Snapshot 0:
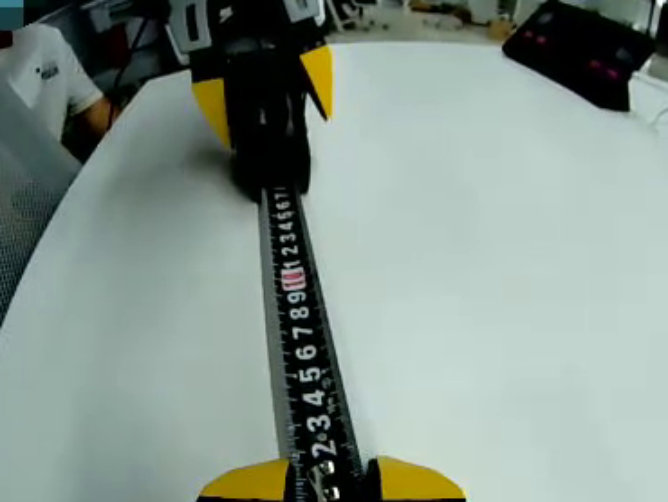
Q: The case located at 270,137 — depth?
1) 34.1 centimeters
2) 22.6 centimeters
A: 2
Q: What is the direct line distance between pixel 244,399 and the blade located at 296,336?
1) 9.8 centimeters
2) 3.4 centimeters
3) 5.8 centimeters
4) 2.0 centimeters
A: 2
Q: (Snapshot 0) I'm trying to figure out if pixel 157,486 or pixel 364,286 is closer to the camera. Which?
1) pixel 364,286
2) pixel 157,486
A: 2
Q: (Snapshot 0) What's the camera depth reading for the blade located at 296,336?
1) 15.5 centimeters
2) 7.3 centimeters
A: 1
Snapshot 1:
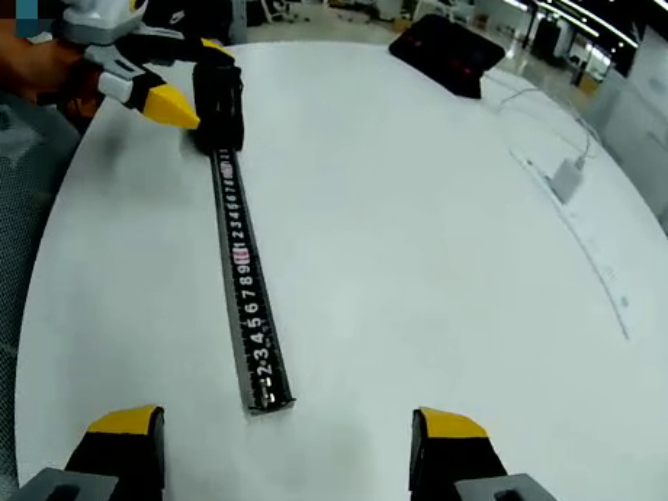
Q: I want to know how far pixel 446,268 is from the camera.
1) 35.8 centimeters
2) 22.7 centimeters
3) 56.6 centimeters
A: 2
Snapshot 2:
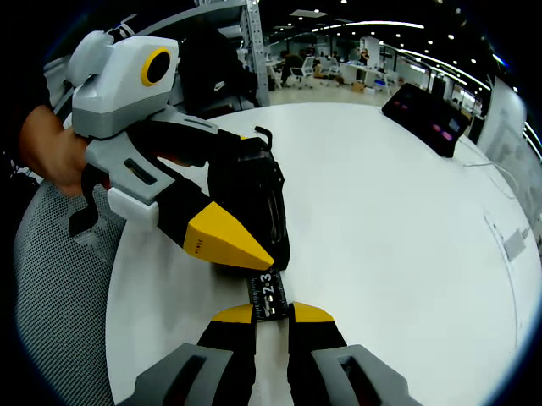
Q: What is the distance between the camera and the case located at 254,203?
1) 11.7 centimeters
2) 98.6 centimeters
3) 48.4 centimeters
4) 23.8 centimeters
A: 1
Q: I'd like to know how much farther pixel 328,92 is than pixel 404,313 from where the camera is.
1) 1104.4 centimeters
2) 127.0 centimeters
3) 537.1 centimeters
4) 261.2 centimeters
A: 4
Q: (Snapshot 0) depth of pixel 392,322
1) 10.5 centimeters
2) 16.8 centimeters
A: 2
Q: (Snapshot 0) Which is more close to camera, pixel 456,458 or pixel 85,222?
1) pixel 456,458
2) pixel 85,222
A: 1
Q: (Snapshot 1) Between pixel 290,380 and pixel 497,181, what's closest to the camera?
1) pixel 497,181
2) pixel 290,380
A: 2
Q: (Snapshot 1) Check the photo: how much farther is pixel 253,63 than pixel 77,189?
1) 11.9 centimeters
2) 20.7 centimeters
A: 2
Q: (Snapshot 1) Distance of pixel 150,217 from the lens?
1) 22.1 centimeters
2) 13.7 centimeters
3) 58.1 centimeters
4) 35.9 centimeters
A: 1
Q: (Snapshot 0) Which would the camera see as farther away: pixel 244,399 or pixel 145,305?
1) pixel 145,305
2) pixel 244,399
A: 1
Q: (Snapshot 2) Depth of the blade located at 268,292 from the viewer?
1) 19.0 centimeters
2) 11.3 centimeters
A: 2
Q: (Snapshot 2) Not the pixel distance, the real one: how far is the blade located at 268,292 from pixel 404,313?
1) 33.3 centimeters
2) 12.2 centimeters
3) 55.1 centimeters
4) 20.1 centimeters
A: 2
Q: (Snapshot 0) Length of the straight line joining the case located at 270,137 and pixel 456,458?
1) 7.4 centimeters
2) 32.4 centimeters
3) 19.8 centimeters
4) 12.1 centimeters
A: 3
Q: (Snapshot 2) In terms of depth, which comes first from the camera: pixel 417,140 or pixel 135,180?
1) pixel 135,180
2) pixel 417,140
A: 1
